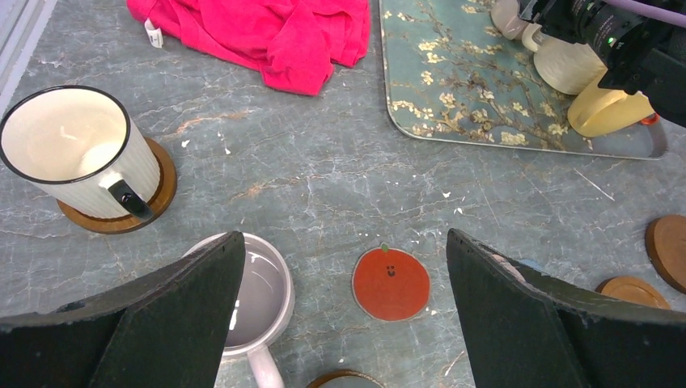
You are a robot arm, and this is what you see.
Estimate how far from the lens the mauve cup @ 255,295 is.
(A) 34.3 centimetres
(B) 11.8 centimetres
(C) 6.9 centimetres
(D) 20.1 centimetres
A
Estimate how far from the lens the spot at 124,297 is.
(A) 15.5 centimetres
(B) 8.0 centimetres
B
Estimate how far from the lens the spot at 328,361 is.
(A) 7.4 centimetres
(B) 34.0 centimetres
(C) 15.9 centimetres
B
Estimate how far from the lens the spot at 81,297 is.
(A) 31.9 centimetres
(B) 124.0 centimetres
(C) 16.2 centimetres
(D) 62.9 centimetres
A
